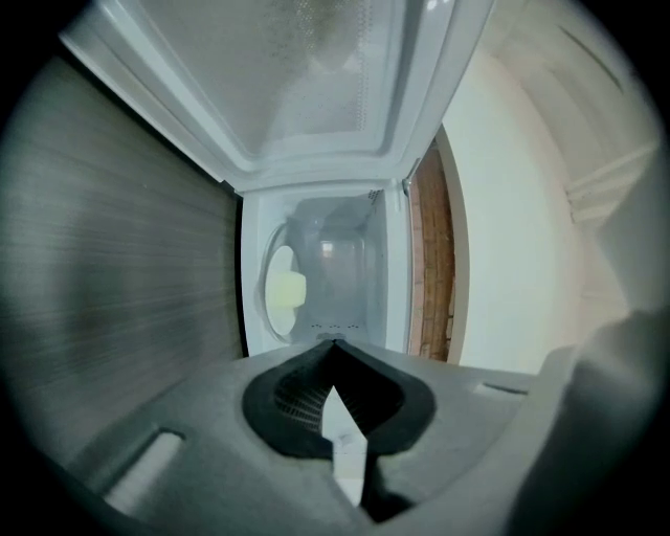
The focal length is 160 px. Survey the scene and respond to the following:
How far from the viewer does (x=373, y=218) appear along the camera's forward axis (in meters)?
0.30

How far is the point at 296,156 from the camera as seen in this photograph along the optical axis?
148mm

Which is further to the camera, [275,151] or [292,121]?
[275,151]

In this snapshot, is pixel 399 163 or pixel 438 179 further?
pixel 438 179

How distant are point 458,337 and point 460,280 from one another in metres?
0.27

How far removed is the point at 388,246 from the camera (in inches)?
7.79

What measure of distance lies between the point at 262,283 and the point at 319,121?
20.3 centimetres

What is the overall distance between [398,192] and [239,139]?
19.8 cm

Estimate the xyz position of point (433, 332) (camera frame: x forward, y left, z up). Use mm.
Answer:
(677, -485, -325)

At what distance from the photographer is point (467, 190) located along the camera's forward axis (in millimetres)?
541

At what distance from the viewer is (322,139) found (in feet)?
0.43

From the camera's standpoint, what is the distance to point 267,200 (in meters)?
0.22

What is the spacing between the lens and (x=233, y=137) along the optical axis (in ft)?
0.36

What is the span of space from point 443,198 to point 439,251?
0.28 m

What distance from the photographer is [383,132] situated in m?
0.12

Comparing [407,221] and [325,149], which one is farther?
[407,221]

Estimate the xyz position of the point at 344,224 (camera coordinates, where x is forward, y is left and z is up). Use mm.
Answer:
(440, -26, 121)
